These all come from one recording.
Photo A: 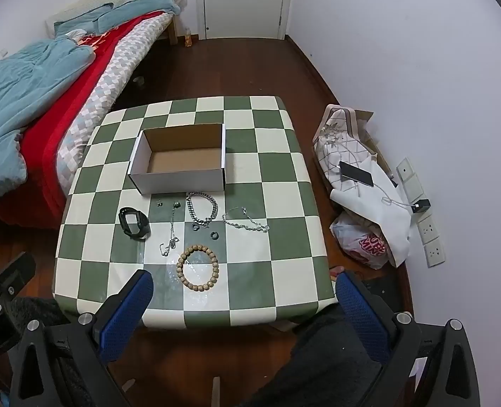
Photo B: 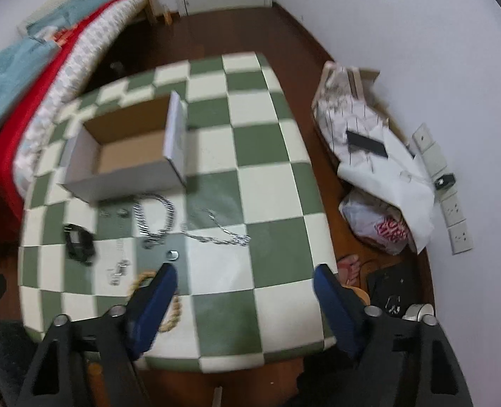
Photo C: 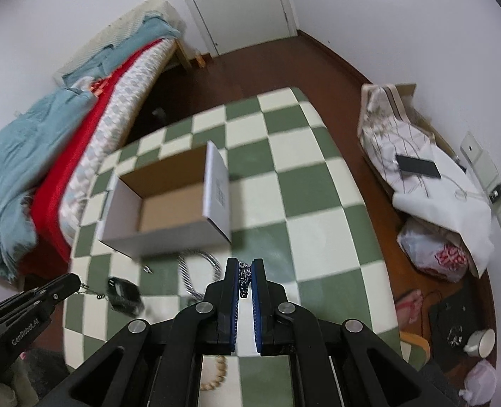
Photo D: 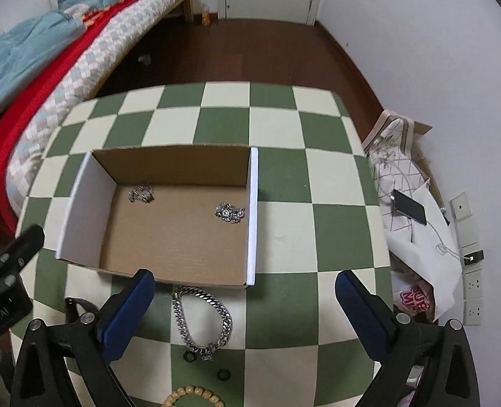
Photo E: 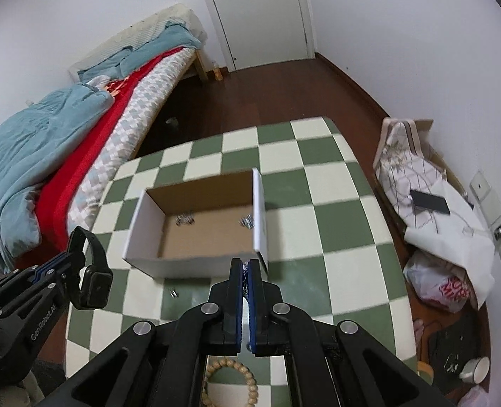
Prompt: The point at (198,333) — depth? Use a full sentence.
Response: Relative to the camera, the point at (198,333) sits at a depth of 6.1 cm.

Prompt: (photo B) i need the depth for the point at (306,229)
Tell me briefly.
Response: The depth of the point at (306,229) is 26.4 cm.

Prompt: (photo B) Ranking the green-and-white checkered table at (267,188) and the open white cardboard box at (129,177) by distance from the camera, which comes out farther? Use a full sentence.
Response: Of the green-and-white checkered table at (267,188) and the open white cardboard box at (129,177), the more distant from the viewpoint is the green-and-white checkered table.

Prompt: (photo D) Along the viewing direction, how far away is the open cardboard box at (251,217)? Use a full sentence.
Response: The range from the camera to the open cardboard box at (251,217) is 15.9 cm.

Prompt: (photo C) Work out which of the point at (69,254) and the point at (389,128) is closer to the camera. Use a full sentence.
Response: For the point at (69,254) versus the point at (389,128), closer to the camera is the point at (69,254).

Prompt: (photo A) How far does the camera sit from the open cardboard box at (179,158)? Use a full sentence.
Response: The distance from the camera to the open cardboard box at (179,158) is 44.9 cm.

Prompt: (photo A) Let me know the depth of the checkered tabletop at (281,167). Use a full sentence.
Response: Looking through the camera, the checkered tabletop at (281,167) is about 45.6 cm away.

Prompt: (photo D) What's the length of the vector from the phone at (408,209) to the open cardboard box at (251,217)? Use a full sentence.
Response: The distance from the phone at (408,209) to the open cardboard box at (251,217) is 58.3 cm.

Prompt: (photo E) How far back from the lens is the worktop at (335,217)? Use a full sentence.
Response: From where the picture was taken, the worktop at (335,217) is about 29.0 cm away.

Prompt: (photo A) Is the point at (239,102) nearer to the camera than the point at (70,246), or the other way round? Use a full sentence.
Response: Of the point at (239,102) and the point at (70,246), the one nearer the lens is the point at (70,246).

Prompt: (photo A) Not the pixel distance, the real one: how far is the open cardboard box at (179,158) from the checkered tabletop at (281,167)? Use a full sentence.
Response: The distance of the open cardboard box at (179,158) from the checkered tabletop at (281,167) is about 22.1 cm.

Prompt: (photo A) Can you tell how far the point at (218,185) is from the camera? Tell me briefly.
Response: The scene depth at the point at (218,185) is 40.2 cm.

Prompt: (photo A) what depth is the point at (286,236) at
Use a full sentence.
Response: The point at (286,236) has a depth from the camera of 38.2 cm.

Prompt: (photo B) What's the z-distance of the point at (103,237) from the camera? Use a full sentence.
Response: Measured from the camera, the point at (103,237) is 25.6 cm away.

